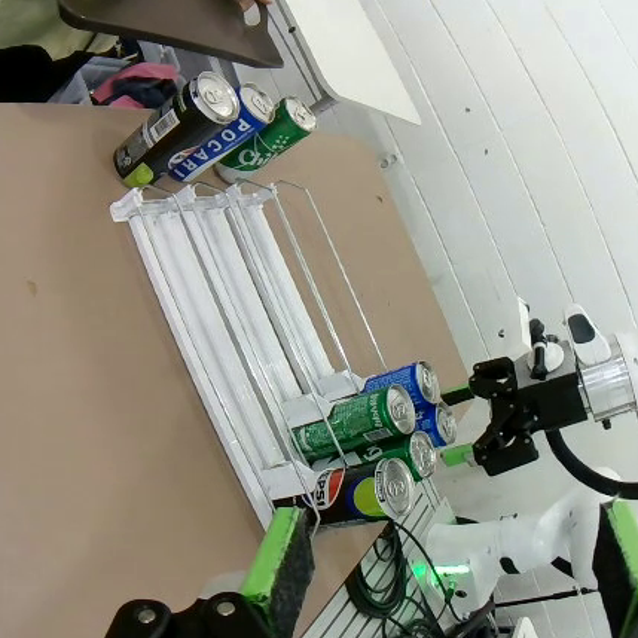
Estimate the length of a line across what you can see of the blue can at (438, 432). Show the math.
Physical span ~ 4.8 cm
Opposite edges: (431, 407), (442, 447)
Span in the image = sqrt((442 - 431)**2 + (447 - 407)**2) = 41 px
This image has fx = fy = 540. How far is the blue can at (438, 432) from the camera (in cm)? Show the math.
Depth = focal length * physical span / span in the image = 540 * 4.8 / 41 = 63.2 cm
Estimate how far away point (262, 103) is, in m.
0.530
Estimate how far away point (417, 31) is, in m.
1.788
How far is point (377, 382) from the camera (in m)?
0.614
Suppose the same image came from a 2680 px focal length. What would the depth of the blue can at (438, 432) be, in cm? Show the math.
Depth = focal length * physical span / span in the image = 2680 * 4.8 / 41 = 313.8 cm
